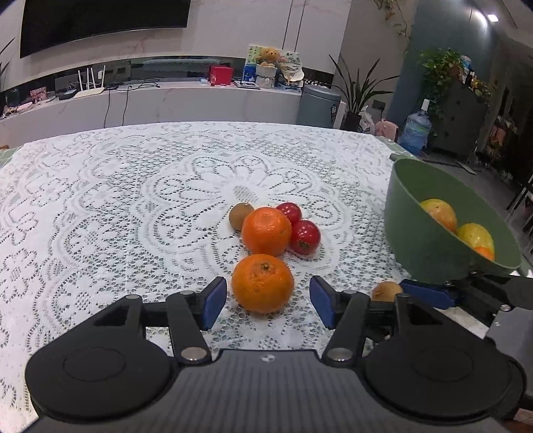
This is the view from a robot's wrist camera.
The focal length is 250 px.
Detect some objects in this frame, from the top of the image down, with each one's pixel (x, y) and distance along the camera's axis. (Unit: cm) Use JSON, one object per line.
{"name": "teddy bear", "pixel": [271, 55], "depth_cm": 143.5}
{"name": "green potted plant", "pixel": [442, 67], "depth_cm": 168.1}
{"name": "red box", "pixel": [218, 75], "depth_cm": 137.0}
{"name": "white router", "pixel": [88, 91], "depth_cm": 107.5}
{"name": "green potted plant", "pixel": [356, 95], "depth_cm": 171.8}
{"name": "gray trash can", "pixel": [318, 106], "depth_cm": 138.2}
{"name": "blue water bottle", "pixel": [413, 138], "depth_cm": 201.8}
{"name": "red cherry", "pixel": [293, 212], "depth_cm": 24.0}
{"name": "red cherry", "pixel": [305, 239], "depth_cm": 21.7}
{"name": "green bowl", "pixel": [431, 253], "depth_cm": 18.2}

